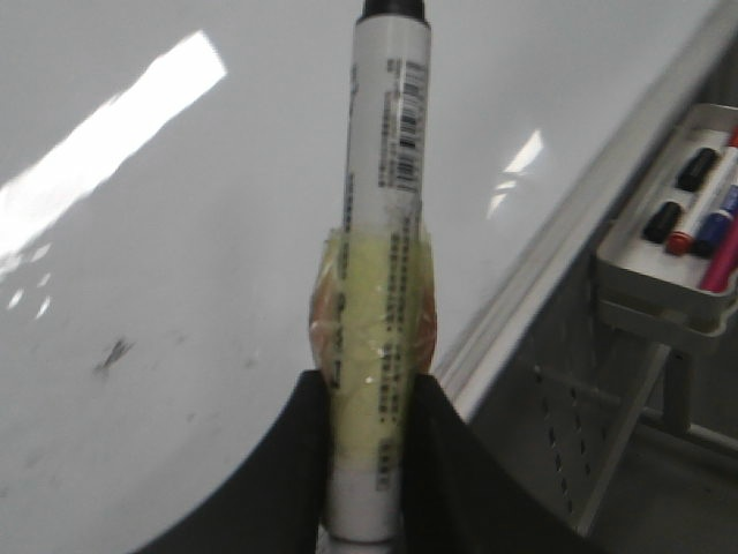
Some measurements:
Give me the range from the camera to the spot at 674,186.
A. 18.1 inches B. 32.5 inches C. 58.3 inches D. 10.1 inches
A. 18.1 inches
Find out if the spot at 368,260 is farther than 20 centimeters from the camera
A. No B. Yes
A. No
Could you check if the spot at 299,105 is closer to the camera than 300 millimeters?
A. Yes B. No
A. Yes
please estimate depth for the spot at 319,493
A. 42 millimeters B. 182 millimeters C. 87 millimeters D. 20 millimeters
C. 87 millimeters
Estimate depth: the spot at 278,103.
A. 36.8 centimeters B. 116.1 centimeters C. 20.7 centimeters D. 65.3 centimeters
C. 20.7 centimeters
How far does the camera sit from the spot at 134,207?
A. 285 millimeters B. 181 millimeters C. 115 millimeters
B. 181 millimeters
